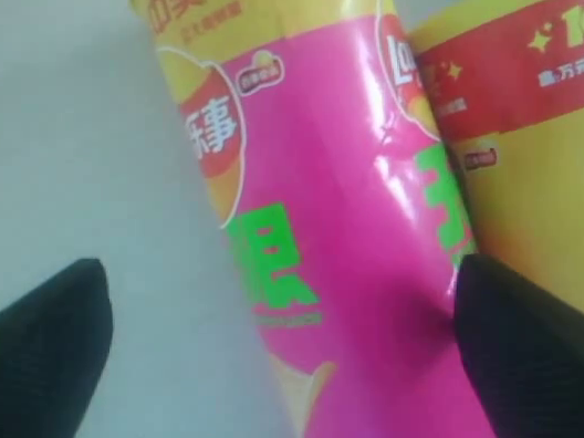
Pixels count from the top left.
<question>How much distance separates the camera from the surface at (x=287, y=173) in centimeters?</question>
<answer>12.9</answer>
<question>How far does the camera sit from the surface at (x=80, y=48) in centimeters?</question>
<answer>18.8</answer>
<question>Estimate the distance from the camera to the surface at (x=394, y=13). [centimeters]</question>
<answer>14.3</answer>
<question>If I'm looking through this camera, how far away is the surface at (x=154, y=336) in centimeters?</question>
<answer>19.0</answer>
